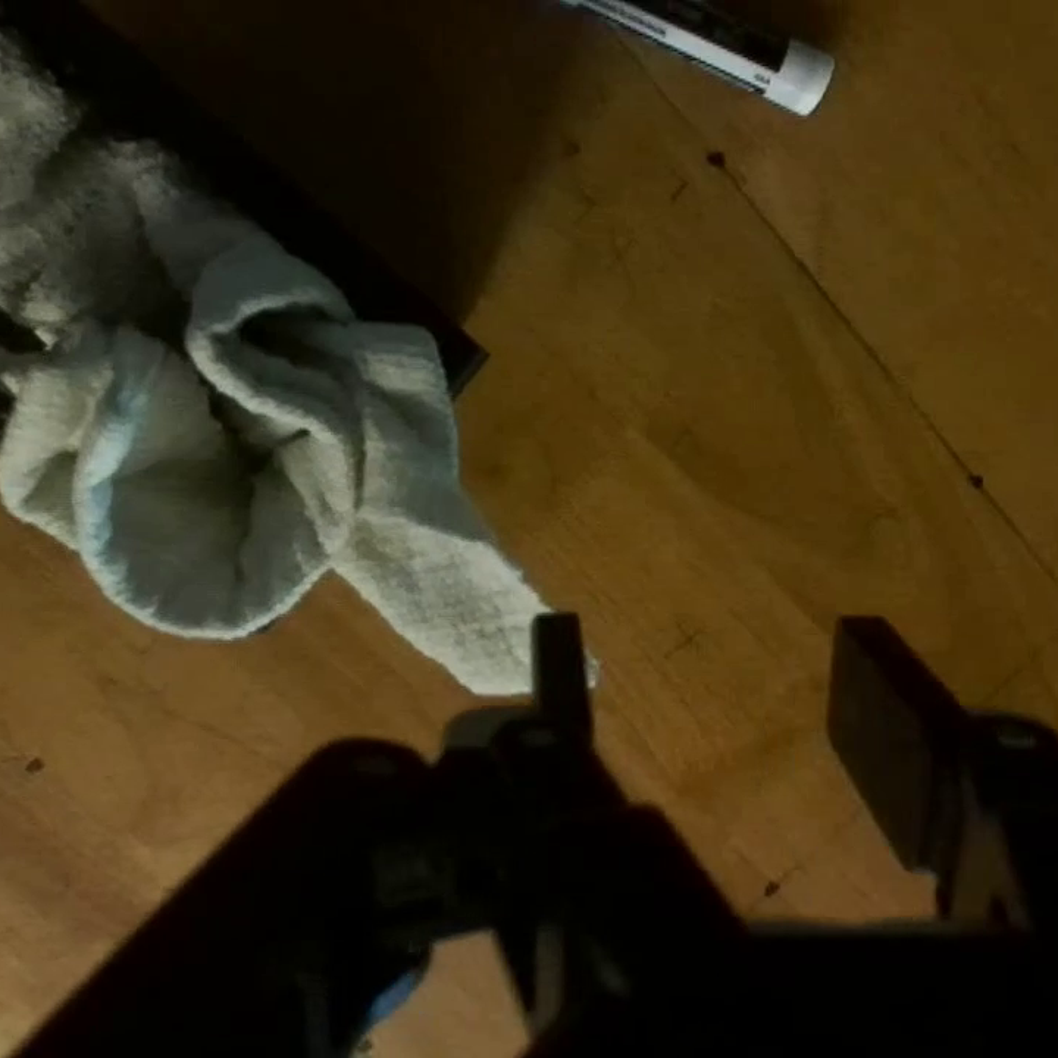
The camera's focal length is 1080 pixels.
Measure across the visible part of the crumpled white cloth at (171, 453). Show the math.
Physical span ≈ 7.1 cm
Edges: (88, 570), (309, 263)
Apparent span = √((309 − 88)² + (570 − 263)²) = 378 px
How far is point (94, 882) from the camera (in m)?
0.38
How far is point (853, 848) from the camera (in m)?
0.41
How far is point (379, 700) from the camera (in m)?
0.38
